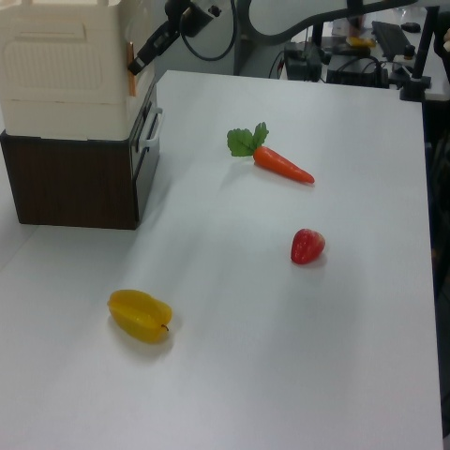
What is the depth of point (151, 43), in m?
0.960
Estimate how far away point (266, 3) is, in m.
0.808
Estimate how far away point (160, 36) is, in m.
0.967
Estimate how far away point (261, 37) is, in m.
0.844
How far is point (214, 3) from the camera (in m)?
0.918
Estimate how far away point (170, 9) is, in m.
0.956
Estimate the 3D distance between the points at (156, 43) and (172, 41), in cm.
4.8
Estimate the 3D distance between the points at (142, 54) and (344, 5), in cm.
35.3
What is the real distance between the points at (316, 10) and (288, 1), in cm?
4.3
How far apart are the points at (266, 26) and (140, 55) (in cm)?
25.9
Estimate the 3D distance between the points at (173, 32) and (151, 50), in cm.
4.8
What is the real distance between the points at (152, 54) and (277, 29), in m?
0.239
